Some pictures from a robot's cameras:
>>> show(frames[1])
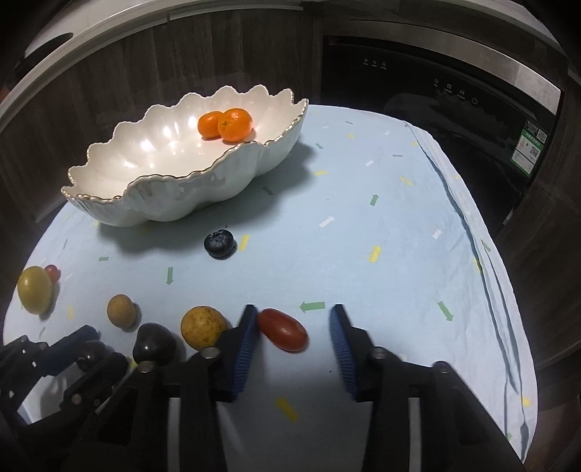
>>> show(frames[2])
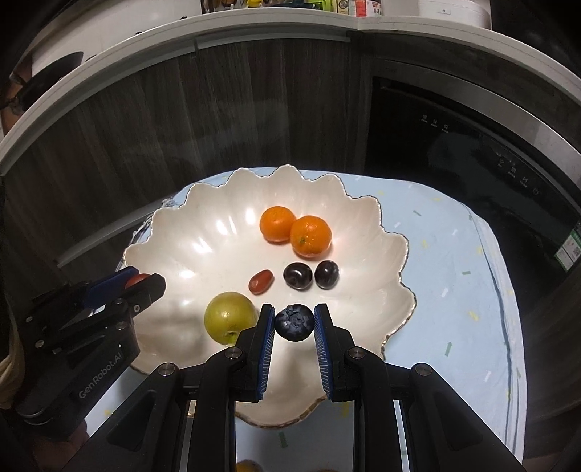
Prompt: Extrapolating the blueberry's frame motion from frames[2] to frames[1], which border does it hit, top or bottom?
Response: top

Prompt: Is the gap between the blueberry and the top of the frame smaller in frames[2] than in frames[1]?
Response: no

